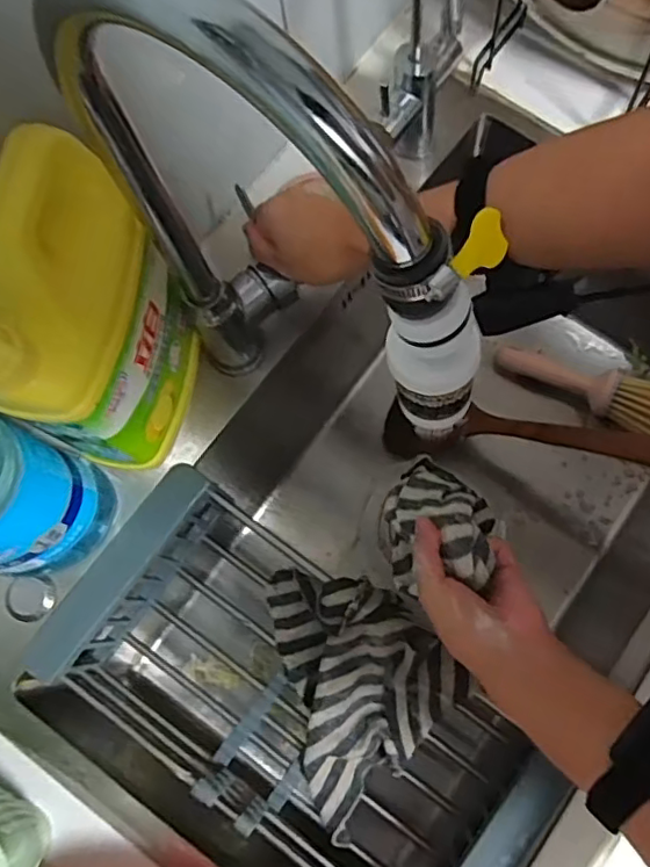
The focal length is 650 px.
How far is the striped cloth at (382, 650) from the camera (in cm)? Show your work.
Edges: (429, 460), (337, 843)
Real size ≈ 31.3 cm
Size in pixels = √((429 - 337)² + (843 - 460)²) = 394 px
Distance = focal length · real size / size in pixels = 650 · 31.3 / 394 = 51.6 cm
